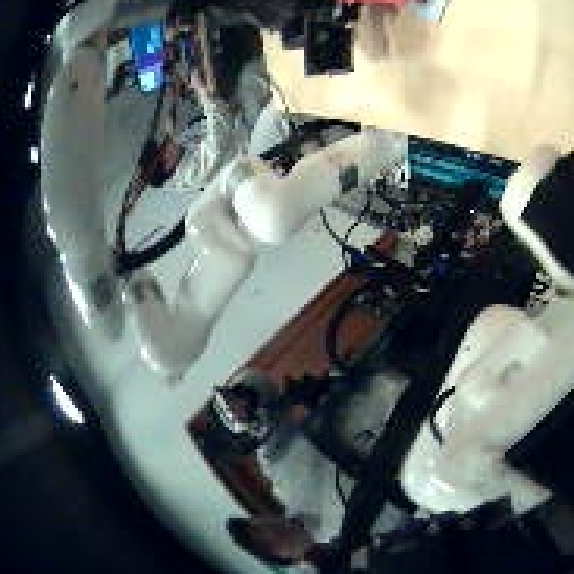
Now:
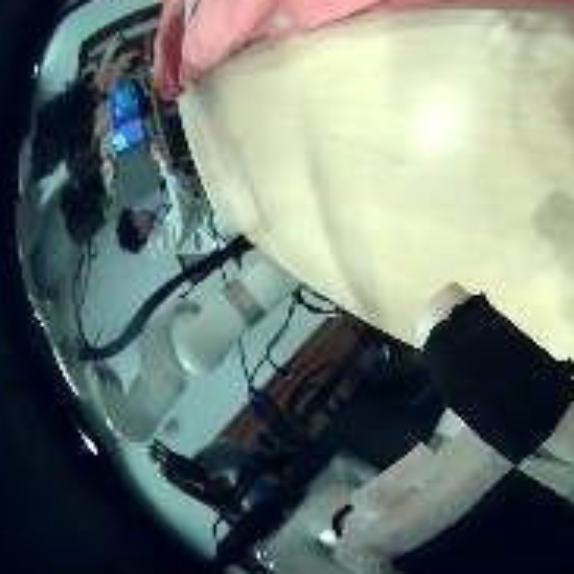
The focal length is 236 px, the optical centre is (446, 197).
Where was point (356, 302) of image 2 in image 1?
[500, 127]
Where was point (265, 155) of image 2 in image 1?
out of view
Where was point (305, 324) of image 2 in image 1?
[332, 265]
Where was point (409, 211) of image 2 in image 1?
out of view
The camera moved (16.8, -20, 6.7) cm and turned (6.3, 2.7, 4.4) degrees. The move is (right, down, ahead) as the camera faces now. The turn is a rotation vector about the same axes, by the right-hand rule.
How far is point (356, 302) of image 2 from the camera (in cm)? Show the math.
Match in image 1: (500, 127)
Lens distortion: too large to triangulate
Depth ≈ 27.0 cm
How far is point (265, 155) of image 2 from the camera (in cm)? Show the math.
Match in image 1: out of view, so can't triangulate
Depth ≈ 20.8 cm
